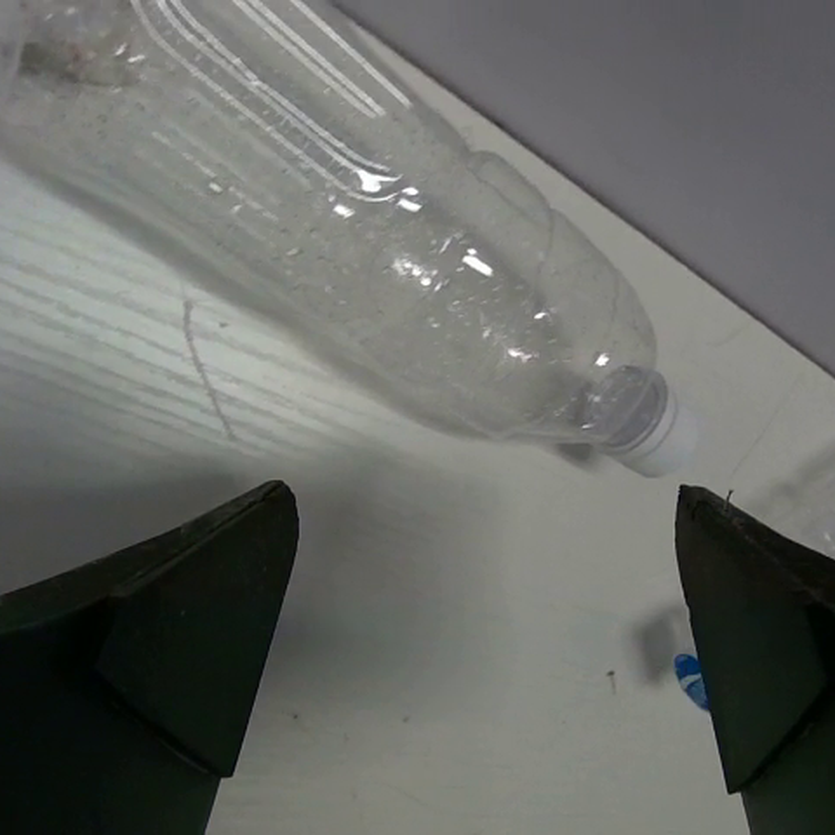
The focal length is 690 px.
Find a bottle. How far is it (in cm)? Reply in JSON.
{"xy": [235, 131], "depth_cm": 18.4}
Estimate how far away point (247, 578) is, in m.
0.123
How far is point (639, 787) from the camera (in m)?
0.282
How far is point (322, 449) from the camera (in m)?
0.205
